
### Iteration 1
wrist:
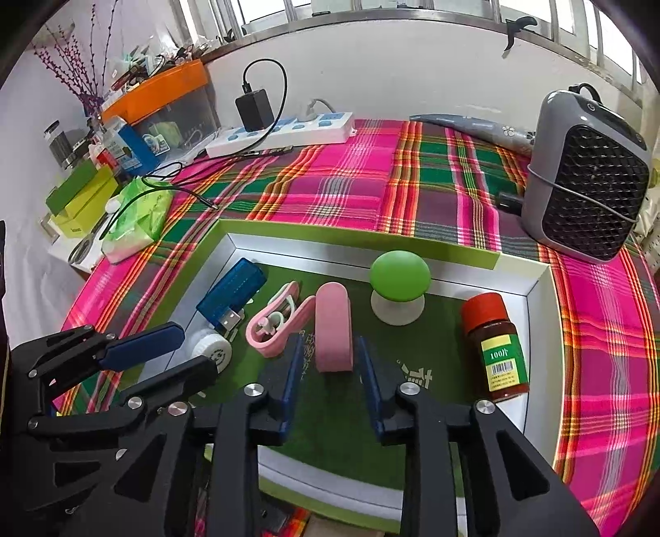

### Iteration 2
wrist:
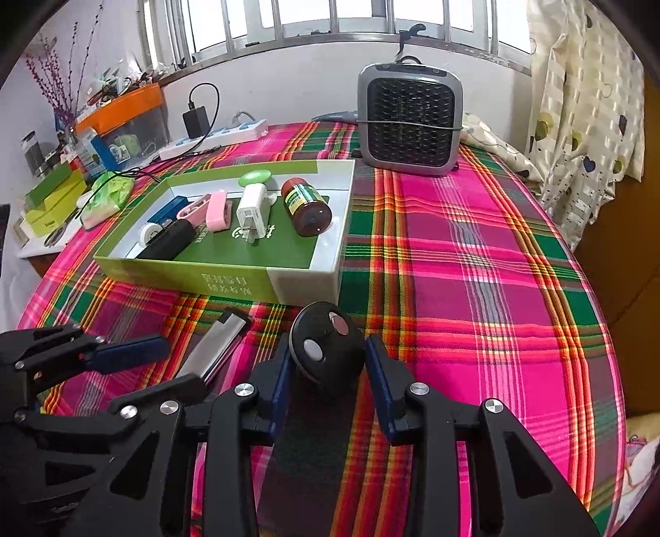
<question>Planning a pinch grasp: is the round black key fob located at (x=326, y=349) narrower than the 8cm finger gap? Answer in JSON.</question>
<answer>{"answer": true}</answer>
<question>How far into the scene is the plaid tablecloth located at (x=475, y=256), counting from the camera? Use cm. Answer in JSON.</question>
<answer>{"answer_cm": 17.8}</answer>
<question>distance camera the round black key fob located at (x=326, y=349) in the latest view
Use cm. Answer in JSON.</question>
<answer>{"answer_cm": 10.6}</answer>
